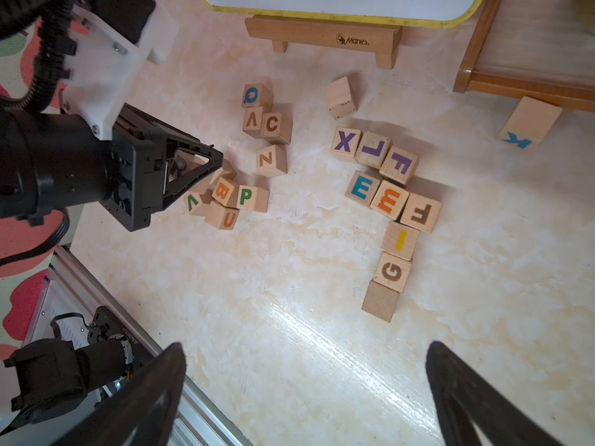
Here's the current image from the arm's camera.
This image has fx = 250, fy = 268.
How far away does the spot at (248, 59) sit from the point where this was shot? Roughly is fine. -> It's roughly 38 cm from the lens.
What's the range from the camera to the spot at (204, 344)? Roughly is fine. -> The spot at (204, 344) sits about 37 cm away.
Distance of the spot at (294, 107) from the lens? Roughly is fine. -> Around 34 cm.
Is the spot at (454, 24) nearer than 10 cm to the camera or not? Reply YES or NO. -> NO
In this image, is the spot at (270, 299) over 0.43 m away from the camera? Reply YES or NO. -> NO
